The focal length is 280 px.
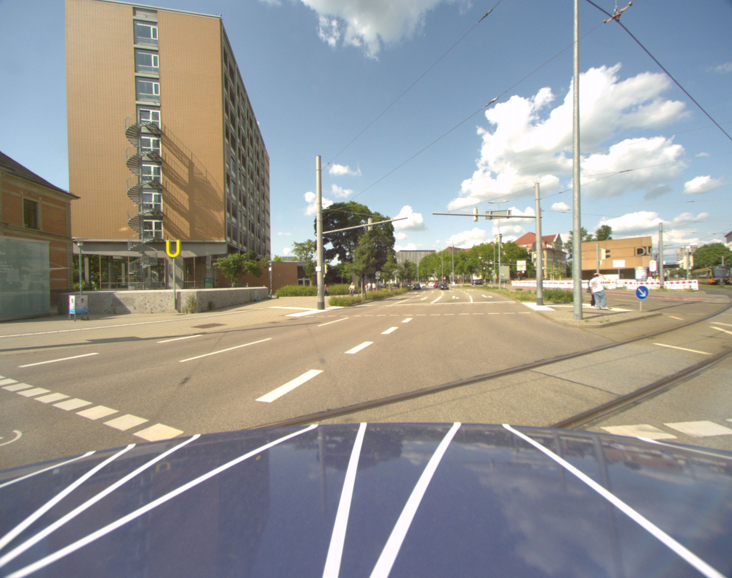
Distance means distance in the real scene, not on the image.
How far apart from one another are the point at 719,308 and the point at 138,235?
173ft

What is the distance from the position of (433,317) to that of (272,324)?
8.18 m

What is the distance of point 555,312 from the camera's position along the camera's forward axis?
13981 millimetres

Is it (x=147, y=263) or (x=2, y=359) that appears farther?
(x=147, y=263)

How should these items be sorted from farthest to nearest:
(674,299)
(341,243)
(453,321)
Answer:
(341,243) > (674,299) > (453,321)

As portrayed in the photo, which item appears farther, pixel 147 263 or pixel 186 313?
pixel 147 263

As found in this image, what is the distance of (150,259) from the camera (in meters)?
34.8

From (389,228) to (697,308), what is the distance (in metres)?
47.1

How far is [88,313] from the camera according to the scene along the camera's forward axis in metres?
14.1

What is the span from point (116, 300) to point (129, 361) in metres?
13.1

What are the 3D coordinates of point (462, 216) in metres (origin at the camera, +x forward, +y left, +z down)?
(17.36, -6.06, -4.57)

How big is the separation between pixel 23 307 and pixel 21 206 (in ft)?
52.1

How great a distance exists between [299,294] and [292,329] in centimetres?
2575

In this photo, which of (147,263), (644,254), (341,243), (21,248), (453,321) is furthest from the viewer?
(341,243)

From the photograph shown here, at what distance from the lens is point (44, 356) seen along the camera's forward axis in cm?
797

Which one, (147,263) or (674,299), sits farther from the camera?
(147,263)

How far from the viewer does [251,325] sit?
13385mm

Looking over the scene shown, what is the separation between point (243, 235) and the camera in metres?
47.9

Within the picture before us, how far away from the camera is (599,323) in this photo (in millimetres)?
9591

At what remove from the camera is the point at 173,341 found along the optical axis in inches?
385

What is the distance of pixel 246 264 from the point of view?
36586 mm

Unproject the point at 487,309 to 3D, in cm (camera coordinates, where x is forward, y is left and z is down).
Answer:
(1655, -720, 122)

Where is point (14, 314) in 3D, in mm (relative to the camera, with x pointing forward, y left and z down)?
(13870, 17754, 1300)
